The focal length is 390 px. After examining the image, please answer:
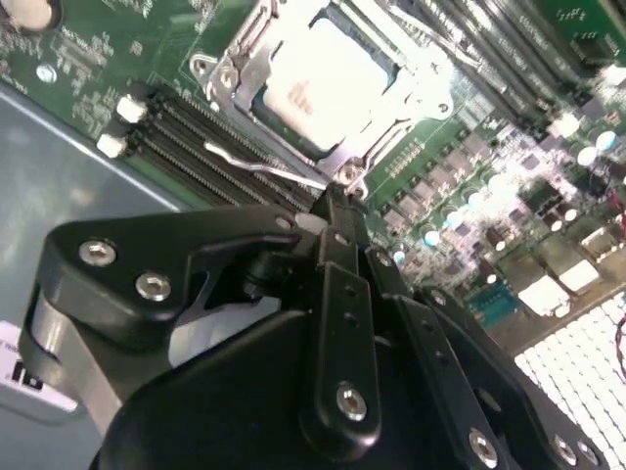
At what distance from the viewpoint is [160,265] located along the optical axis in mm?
75

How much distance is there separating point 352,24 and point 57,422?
1.012 feet

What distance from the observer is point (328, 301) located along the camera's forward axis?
0.084 meters

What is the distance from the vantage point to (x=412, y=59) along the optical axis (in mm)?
163

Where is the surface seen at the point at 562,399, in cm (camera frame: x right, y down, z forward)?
(11.6, 7.6, 17.7)

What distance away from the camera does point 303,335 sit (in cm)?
8.1

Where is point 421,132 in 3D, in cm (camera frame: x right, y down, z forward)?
(5.1, -4.7, 18.1)

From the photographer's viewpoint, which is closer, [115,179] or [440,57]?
[440,57]

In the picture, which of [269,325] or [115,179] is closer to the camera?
[269,325]

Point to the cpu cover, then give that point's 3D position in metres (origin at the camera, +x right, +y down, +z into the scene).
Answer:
(235, 74), at (-0.032, -0.067, 0.164)

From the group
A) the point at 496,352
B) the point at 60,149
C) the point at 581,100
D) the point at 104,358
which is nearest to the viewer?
the point at 104,358

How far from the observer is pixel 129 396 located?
0.201ft

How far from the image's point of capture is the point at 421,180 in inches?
7.40

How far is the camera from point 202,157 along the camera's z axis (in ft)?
0.619

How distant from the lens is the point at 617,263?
0.189 metres

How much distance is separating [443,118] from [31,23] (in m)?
0.179

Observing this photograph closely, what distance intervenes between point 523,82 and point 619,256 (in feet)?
0.330

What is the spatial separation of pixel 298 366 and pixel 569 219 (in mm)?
177
